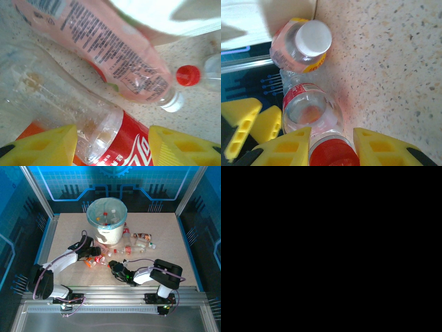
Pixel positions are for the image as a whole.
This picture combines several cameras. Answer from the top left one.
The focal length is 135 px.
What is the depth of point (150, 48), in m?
0.13
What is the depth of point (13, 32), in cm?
14.7
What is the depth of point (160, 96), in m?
0.14
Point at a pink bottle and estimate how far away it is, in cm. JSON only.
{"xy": [114, 59], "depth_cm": 12.3}
